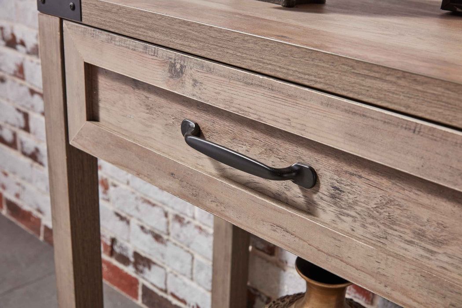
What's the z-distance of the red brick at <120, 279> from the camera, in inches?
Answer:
approx. 70 inches
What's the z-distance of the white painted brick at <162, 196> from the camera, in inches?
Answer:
approx. 63 inches
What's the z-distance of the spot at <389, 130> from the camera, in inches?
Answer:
approx. 35 inches
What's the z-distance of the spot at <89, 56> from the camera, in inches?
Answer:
approx. 42 inches
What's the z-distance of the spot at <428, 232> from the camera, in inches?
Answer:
approx. 35 inches
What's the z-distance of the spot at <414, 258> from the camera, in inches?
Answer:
approx. 35 inches
